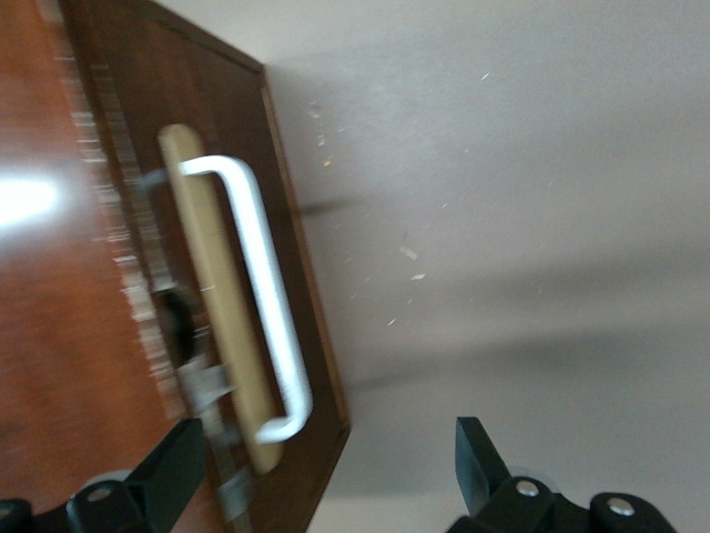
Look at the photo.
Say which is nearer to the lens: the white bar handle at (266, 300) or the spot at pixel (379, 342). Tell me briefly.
Closer: the white bar handle at (266, 300)
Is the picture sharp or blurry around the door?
The door area looks blurry, as if from motion.
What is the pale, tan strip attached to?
The dark brown wooden door
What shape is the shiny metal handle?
A long bar with bent ends
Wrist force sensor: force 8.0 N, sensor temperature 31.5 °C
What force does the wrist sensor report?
The wrist sensor reports a force of 8.0 N.
